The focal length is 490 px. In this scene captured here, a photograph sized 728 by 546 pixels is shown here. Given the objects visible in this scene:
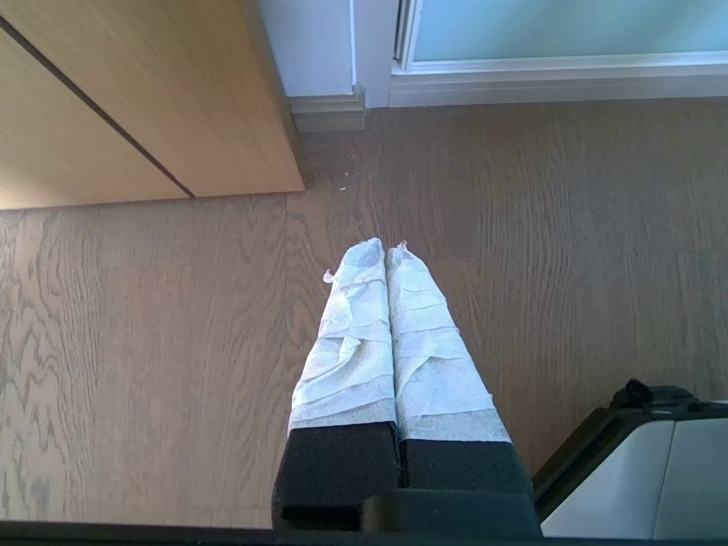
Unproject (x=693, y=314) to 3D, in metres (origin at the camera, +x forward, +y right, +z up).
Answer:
(0.691, 0.443, -0.056)

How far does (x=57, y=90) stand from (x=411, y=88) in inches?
17.56

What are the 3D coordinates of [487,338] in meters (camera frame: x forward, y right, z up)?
(0.681, 0.167, -0.089)

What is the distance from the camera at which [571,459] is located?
45.8 centimetres

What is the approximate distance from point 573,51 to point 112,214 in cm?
65.9

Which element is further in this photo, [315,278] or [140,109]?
[315,278]

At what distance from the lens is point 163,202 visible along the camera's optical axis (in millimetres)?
692

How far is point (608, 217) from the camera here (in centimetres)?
70.9

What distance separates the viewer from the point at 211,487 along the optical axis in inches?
25.06

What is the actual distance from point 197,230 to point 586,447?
1.774 feet

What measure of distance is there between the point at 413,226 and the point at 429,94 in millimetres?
186

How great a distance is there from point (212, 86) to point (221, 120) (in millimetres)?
62

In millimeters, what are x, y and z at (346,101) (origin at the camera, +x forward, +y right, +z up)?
(666, -24, 229)

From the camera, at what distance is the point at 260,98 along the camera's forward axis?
432mm

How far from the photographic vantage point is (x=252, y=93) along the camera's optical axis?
423mm

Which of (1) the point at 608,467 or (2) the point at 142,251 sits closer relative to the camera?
(1) the point at 608,467

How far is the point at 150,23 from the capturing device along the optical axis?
324 mm

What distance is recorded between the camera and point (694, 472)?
0.41 m

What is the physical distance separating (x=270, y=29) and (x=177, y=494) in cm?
58.0

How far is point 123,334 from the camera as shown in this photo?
662mm
